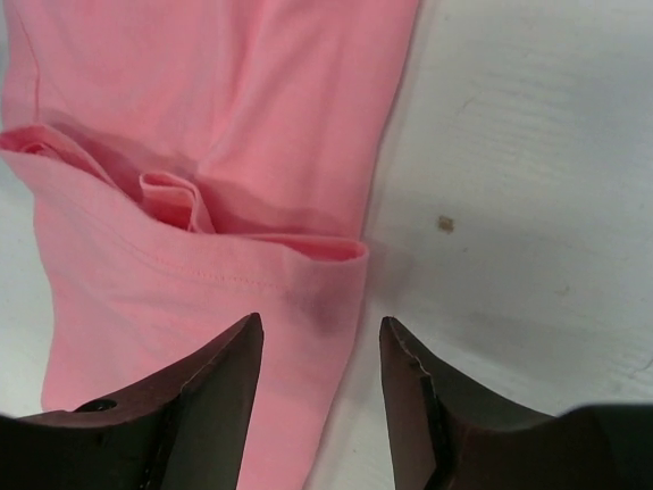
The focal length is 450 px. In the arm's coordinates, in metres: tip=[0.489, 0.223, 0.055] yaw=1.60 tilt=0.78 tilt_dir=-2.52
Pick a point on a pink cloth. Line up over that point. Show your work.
Pink cloth: at (191, 139)
Going straight down, the gripper lands at: (356, 304)
Error right in the picture ≈ -0.079 m
Error up in the picture ≈ 0.062 m
Picture right, in the arm's axes = (cos(yaw), sin(yaw)) = (cos(1.60), sin(1.60)) = (-0.029, 1.000)
Picture up, in the arm's axes = (-sin(yaw), cos(yaw)) = (-1.000, -0.029)
Move = error right × picture right + error up × picture up = -0.079 × (-0.029, 1.000) + 0.062 × (-1.000, -0.029) = (-0.060, -0.081) m
Goal = tip + move = (0.489, 0.223) + (-0.060, -0.081) = (0.429, 0.142) m
Distance to move = √((-0.060)² + (-0.081)²) = 0.101 m
Lined up before moving (within 0.02 m)? 0.101 ≥ 0.02, so no
